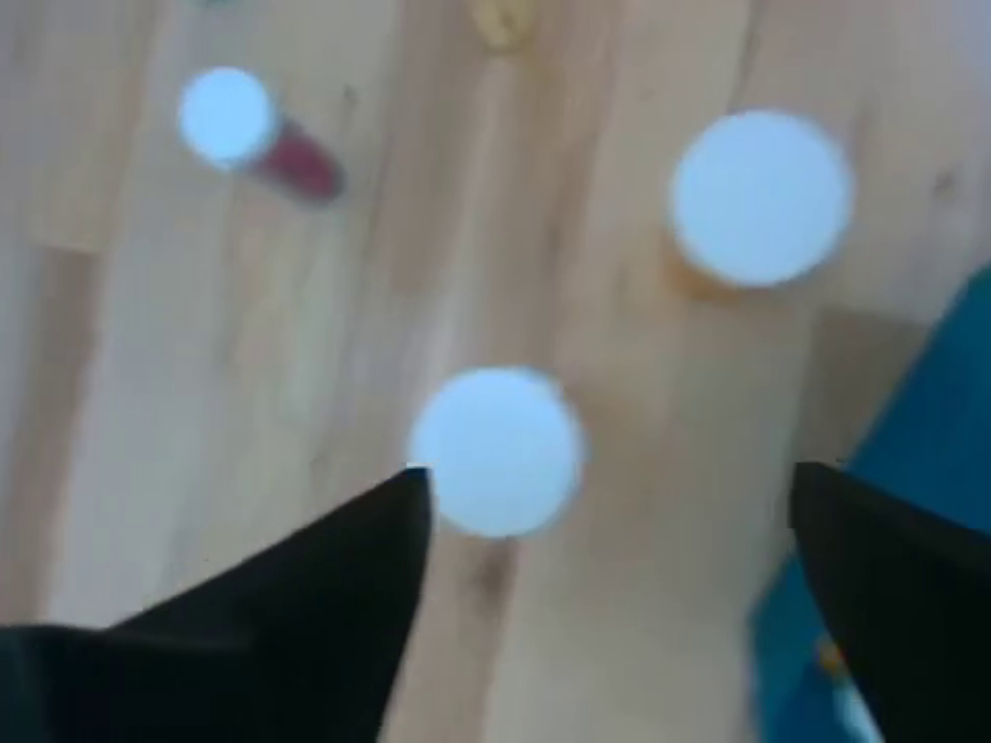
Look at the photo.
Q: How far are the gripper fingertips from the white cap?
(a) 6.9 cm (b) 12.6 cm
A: (a) 6.9 cm
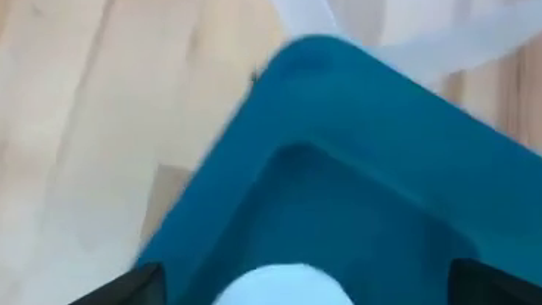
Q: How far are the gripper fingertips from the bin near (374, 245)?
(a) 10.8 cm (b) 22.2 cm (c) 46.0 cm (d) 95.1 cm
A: (a) 10.8 cm
